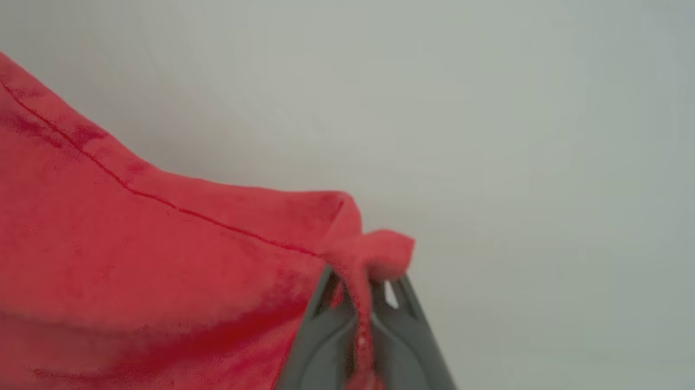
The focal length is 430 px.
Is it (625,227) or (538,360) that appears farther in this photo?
(538,360)

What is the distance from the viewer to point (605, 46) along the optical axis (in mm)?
268

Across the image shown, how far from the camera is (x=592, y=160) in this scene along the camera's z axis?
27.1cm

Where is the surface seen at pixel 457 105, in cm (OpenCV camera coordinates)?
(7.3, -6.0, 28.9)

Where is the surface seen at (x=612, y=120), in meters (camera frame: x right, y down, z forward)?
(0.169, -0.048, 0.271)

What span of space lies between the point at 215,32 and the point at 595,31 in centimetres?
24.0

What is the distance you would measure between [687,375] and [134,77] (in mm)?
439

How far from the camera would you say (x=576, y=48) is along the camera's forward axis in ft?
0.89

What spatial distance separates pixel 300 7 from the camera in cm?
30.2

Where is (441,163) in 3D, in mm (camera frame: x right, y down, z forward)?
(59, -20, 272)

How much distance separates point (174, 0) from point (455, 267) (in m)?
0.26

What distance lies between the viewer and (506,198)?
0.27m

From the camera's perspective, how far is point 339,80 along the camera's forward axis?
0.929ft

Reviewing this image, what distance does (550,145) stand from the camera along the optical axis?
274mm

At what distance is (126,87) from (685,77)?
0.37m

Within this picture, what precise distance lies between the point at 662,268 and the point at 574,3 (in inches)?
6.88

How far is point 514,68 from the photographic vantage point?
281 millimetres

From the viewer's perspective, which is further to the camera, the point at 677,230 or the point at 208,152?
the point at 208,152

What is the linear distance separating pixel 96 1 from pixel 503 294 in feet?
1.13

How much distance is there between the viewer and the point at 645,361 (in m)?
0.28
